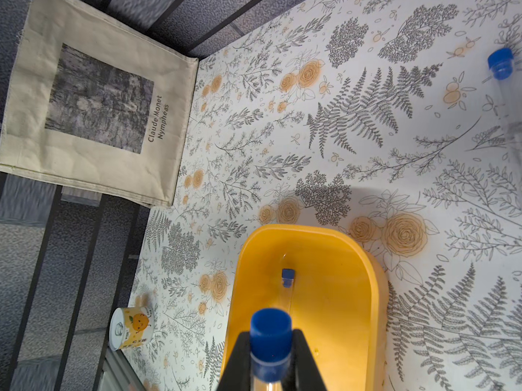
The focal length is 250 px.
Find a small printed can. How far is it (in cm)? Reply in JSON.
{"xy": [132, 323], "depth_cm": 49.8}
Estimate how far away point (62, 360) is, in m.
0.602
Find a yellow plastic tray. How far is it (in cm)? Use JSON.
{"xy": [341, 288], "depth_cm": 26.8}
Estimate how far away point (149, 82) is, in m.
0.568
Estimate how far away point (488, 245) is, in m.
0.199
